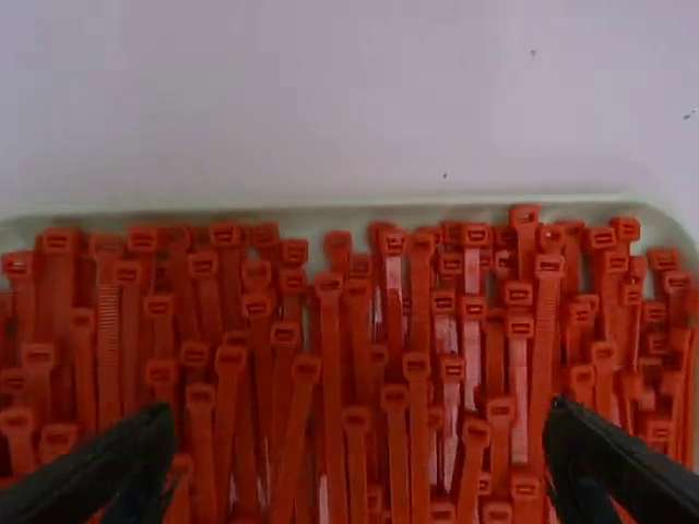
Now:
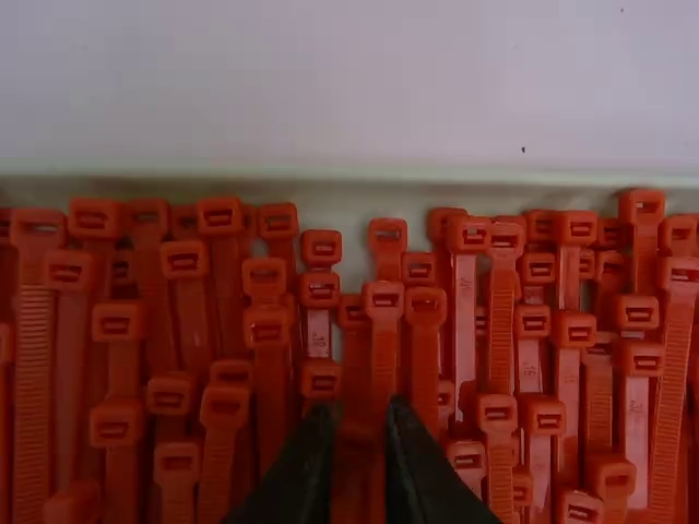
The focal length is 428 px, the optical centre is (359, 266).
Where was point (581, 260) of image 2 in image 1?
[481, 257]
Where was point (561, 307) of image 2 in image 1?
[466, 291]
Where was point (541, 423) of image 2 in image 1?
[448, 371]
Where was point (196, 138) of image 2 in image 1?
[207, 179]
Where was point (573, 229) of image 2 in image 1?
[471, 236]
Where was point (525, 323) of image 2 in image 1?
[437, 303]
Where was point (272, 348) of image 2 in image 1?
[261, 322]
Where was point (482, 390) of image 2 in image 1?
[405, 349]
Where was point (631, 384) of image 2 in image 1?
[513, 344]
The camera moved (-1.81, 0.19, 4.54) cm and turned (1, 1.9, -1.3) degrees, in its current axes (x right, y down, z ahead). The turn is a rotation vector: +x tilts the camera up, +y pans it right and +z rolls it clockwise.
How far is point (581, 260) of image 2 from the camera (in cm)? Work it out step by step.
In image 1: (481, 257)
Lens distortion: small
Without the rotation = (481, 257) rotated by (-1, -1.9, 1.3) degrees = (466, 267)
Disparity in x = 466 - 581 = -115 px
Pixels from centre = 466 - 359 = 107 px
Depth = (focal length × move right - pixels from centre × move ahead) / disparity = (428 × (-1.81) - 107 × 4.54) / (-115) = (-774.68 - 485.78) / (-115) = -1260.46 / (-115) = 11.0 cm
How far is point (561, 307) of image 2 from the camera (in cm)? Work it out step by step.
In image 1: (466, 291)
Lens distortion: small
Without the rotation = (466, 291) rotated by (-1, -1.9, 1.3) degrees = (450, 301)
Disparity in x = 450 - 561 = -111 px
Pixels from centre = 450 - 359 = 91 px
Depth = (focal length × move right - pixels from centre × move ahead) / disparity = (428 × (-1.81) - 91 × 4.54) / (-111) = (-774.68 - 413.14) / (-111) = -1187.82 / (-111) = 10.7 cm
